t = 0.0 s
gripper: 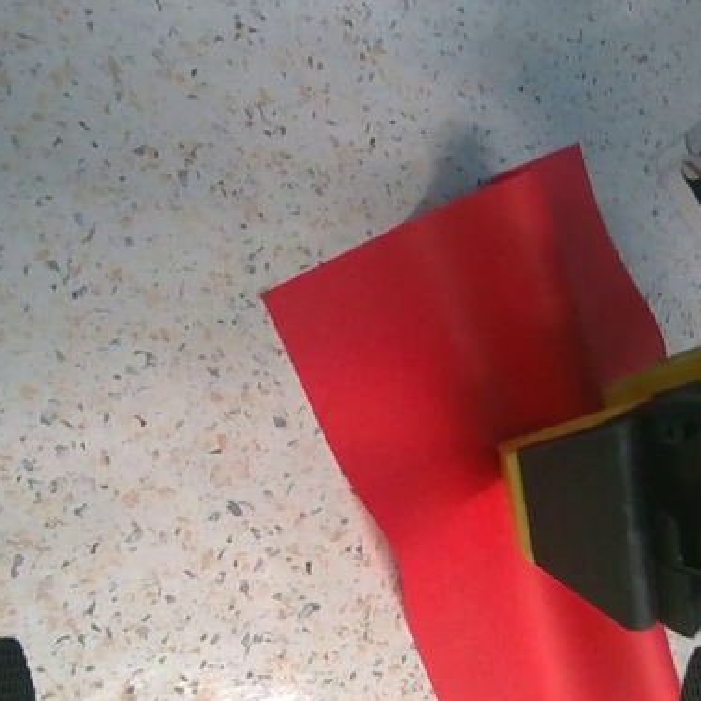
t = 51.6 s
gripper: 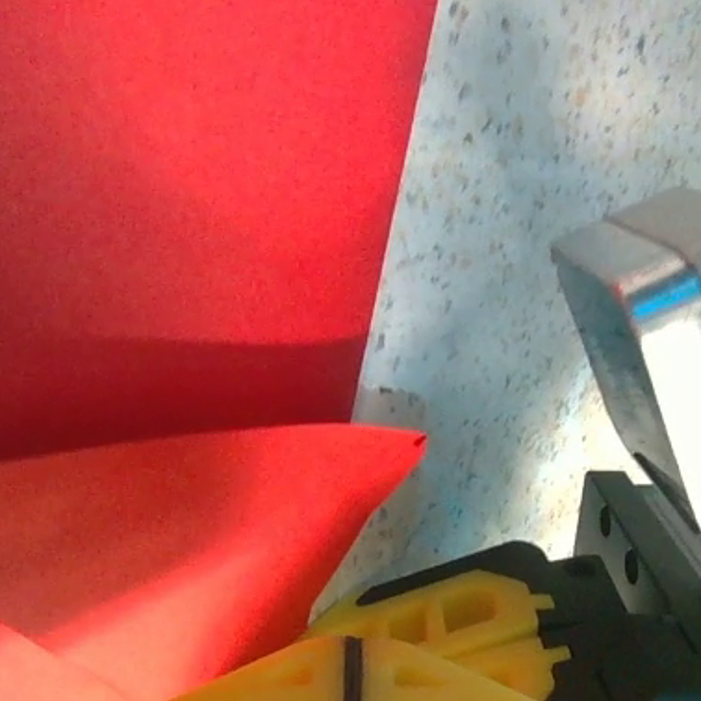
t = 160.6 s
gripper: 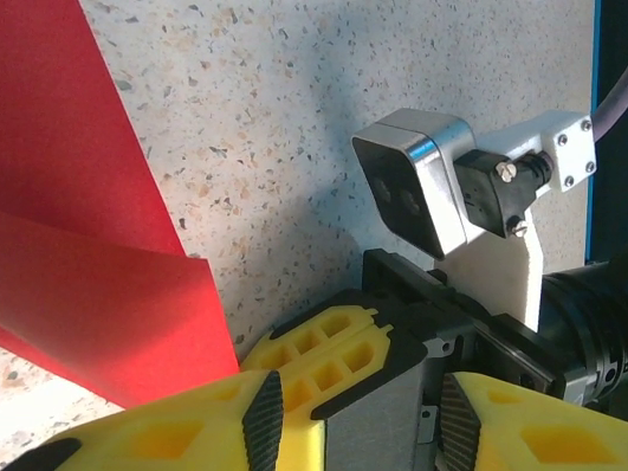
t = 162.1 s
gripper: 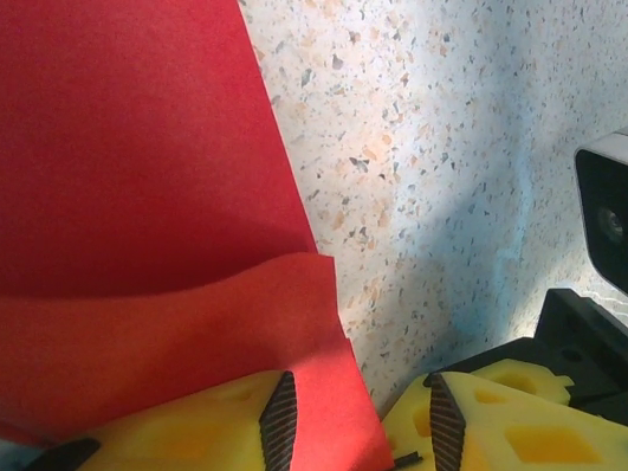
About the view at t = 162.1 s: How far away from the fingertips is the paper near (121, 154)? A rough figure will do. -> 63 mm.
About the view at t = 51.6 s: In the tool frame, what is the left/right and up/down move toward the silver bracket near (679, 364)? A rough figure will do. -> 41 mm to the right, 36 mm up.
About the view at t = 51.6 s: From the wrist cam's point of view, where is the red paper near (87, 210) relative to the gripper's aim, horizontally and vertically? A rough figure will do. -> 32 mm to the left, 55 mm up.
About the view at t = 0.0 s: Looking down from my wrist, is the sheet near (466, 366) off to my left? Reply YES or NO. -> NO.
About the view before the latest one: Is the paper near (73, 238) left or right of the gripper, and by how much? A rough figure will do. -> 70 mm to the left.
